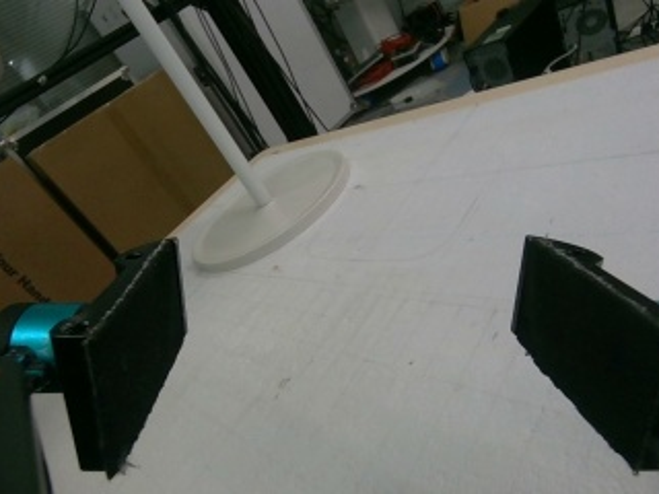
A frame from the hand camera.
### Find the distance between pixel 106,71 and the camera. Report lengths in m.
2.181m.

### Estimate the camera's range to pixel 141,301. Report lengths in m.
0.078m.

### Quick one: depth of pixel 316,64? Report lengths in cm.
262.1cm.

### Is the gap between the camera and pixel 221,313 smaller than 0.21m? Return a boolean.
False

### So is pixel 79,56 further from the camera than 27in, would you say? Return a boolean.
True

